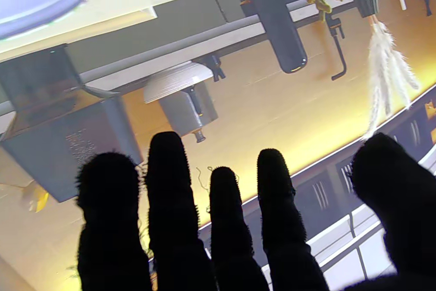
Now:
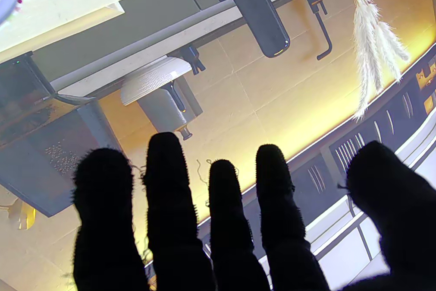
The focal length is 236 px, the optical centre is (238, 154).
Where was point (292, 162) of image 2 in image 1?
[298, 176]
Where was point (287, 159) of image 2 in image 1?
[293, 172]
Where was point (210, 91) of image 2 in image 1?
[228, 98]
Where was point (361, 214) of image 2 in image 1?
[361, 236]
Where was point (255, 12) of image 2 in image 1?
[277, 29]
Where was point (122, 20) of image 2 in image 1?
[153, 25]
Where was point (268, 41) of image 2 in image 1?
[287, 58]
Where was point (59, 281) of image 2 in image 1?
[61, 270]
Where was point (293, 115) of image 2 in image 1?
[304, 131]
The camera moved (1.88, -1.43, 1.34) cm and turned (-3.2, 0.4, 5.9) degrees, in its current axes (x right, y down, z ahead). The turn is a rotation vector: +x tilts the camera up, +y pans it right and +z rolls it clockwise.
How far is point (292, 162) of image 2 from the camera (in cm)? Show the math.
In image 1: (298, 176)
Lens distortion: small
Corrected for the turn = (298, 176) rotated by (3.2, -0.4, -5.9) degrees = (297, 157)
Disparity in x = 297 − 292 = 5 px, too small to triangulate
Depth ≈ 62.5 cm
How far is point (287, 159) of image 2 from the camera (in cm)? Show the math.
In image 1: (293, 172)
Lens distortion: small
Corrected for the turn = (293, 172) rotated by (3.2, -0.4, -5.9) degrees = (292, 153)
Disparity in y = 153 − 159 = -6 px, too small to triangulate
Depth ≈ 61.9 cm
